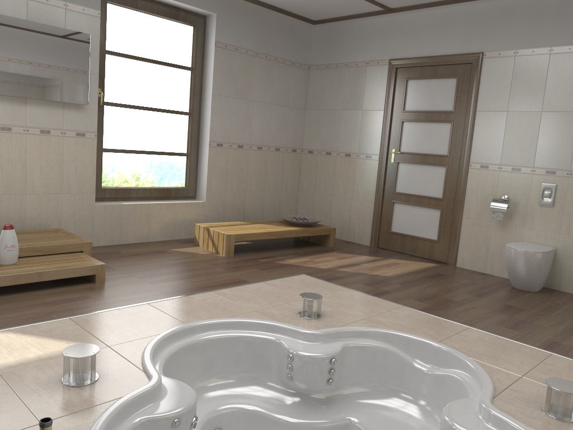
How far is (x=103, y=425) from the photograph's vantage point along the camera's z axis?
5.93 feet

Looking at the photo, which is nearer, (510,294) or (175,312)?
(175,312)

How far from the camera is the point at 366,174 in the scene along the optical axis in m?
5.83

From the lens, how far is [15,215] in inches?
164

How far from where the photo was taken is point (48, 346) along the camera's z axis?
246cm

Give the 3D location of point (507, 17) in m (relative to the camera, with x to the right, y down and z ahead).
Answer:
(2.07, -1.85, 4.64)

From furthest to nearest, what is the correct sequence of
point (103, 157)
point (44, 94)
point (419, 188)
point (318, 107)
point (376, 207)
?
point (318, 107)
point (376, 207)
point (419, 188)
point (103, 157)
point (44, 94)

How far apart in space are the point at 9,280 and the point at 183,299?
1.09 meters

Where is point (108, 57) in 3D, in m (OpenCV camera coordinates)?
(-1.69, -1.49, 4.71)

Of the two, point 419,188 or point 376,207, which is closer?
point 419,188

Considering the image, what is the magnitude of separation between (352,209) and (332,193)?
0.36m

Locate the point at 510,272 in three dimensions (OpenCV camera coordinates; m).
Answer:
(1.95, 0.50, 4.32)

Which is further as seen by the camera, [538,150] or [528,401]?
[538,150]

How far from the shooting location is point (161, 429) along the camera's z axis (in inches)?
79.7

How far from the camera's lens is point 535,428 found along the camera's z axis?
2.06m

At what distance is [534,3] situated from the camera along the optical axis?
176 inches

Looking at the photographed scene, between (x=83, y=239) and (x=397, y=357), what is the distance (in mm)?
2566

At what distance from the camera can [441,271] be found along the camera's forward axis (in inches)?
189

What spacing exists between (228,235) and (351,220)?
1.90 m

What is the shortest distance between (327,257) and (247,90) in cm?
216

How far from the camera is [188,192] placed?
5547 mm

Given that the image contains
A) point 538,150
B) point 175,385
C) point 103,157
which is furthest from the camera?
point 103,157

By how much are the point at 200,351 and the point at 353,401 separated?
37.2 inches
